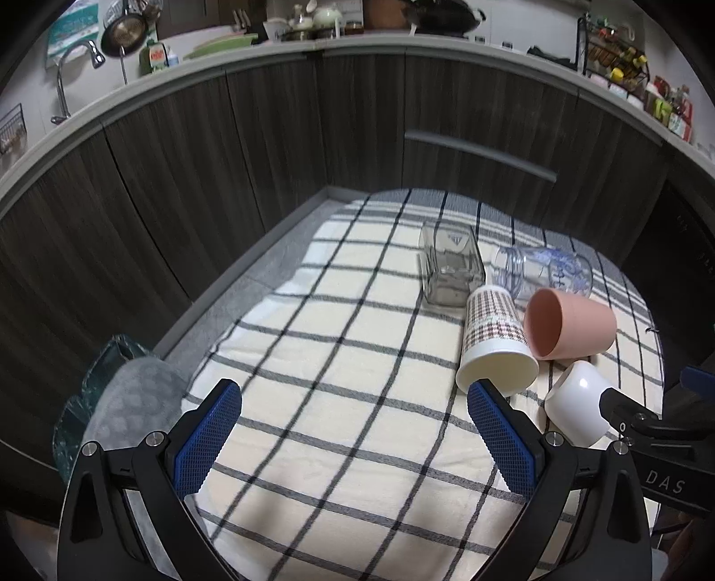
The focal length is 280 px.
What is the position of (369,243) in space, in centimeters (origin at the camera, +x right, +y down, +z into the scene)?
(1.9, -8.2, 36.6)

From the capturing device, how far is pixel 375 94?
81.2 cm

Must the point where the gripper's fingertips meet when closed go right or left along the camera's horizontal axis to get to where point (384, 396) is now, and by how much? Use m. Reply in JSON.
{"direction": "right", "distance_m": 0.026}

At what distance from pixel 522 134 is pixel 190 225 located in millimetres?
1115

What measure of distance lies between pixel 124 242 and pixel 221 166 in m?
0.382

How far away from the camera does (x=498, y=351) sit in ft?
0.598

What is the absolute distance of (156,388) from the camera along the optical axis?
0.689 feet

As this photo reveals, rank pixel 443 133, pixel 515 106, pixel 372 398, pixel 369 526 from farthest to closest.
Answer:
pixel 443 133 → pixel 515 106 → pixel 372 398 → pixel 369 526

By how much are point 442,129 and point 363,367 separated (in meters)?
0.935

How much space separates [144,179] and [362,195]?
941 mm

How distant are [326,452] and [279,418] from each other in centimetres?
5.2

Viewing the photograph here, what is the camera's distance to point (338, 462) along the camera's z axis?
0.197 meters

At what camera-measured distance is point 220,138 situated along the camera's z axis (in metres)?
0.652

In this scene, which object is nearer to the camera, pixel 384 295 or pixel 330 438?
pixel 330 438

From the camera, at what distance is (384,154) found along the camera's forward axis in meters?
1.004

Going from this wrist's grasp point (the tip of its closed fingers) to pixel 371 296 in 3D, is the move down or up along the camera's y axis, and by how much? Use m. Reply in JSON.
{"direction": "up", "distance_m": 0.043}

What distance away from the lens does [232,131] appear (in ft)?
2.220

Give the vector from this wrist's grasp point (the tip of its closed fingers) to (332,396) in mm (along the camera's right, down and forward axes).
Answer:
(-20, 48, 106)

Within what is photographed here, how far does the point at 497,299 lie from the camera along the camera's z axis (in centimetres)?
23.2

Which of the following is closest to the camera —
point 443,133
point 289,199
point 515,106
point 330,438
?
point 330,438

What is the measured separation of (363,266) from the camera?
0.338 m

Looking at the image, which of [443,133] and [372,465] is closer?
[372,465]

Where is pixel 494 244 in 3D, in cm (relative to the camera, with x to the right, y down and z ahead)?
(20.7, -8.9, 36.3)

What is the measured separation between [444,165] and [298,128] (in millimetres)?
595

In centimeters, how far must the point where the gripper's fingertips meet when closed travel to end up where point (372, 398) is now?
11.5

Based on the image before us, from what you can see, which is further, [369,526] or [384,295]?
[384,295]

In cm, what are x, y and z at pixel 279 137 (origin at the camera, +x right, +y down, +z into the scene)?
(-28.5, -62.2, 86.3)
